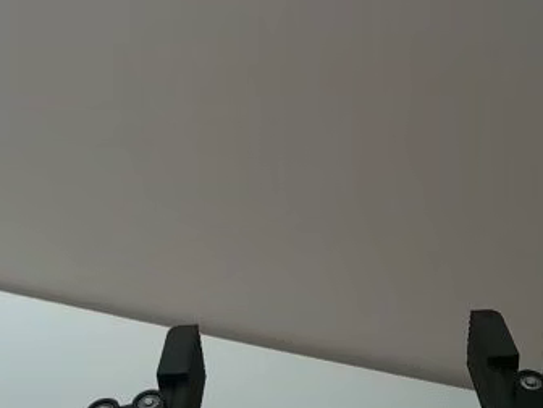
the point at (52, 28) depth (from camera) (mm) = 461
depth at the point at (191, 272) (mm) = 505
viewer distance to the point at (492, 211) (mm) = 385
